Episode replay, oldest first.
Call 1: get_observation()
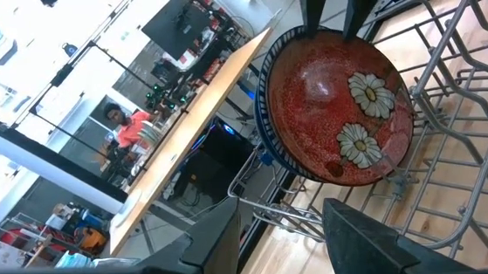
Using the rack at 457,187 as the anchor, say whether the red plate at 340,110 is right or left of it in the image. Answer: left
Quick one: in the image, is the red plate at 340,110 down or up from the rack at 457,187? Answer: up
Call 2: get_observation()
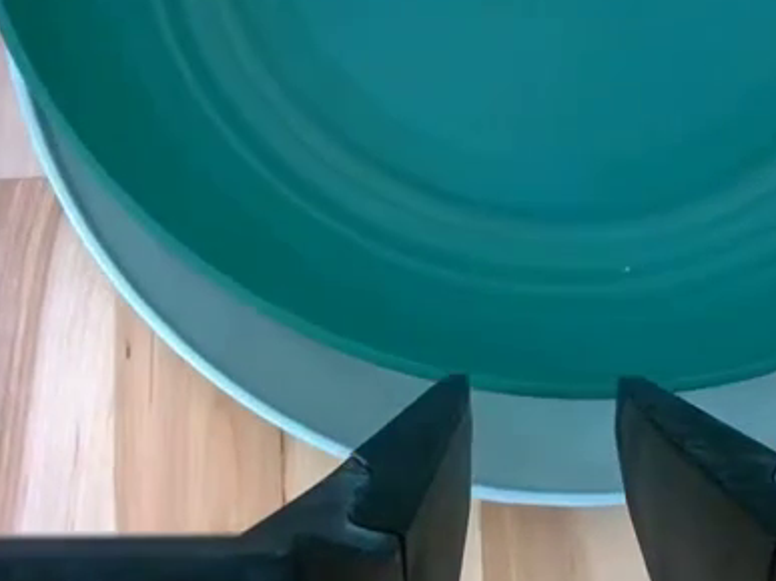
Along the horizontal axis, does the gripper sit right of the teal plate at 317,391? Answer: yes
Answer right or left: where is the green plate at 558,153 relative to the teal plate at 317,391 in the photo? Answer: right
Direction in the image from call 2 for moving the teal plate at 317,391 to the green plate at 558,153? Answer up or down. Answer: up
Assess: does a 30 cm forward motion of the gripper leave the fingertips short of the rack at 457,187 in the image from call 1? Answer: no
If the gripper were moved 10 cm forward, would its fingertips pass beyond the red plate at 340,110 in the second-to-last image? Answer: no
